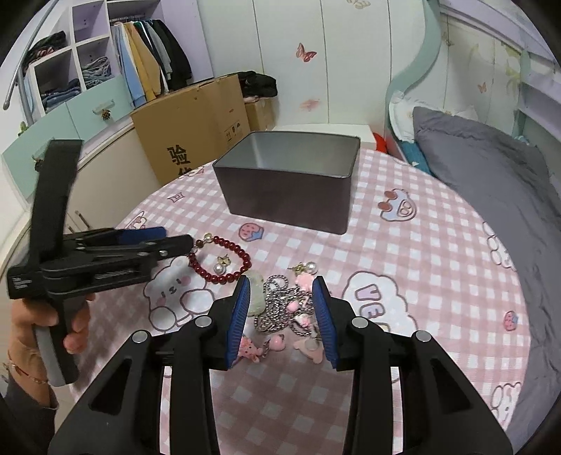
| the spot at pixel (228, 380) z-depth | 127 millimetres |
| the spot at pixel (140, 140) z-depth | 814 millimetres |
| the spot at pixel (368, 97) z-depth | 1079 millimetres |
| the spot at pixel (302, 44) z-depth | 922 millimetres |
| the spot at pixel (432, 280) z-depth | 156 millimetres |
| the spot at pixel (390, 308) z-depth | 149 millimetres |
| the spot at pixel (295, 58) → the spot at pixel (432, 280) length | 1353 millimetres |
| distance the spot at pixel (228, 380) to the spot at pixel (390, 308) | 137 millimetres |
